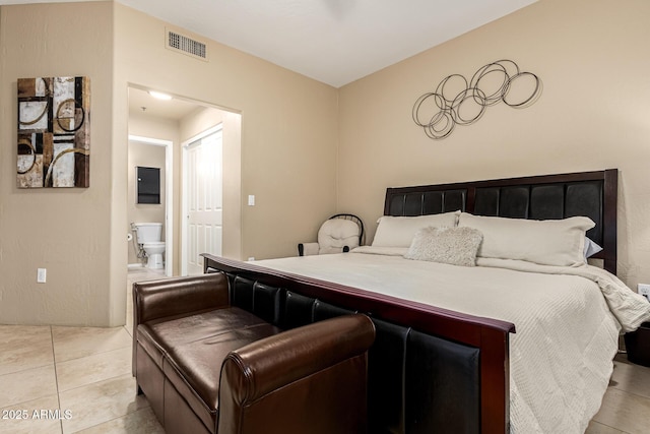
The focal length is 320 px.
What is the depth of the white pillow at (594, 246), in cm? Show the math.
Edge pixels: (587, 237), (587, 258)
True span ≈ 15.2 cm
Span in pixels = 258 - 237 = 21 px
Depth = focal length * true span / span in pixels = 320 * 15.2 / 21 = 231.6 cm
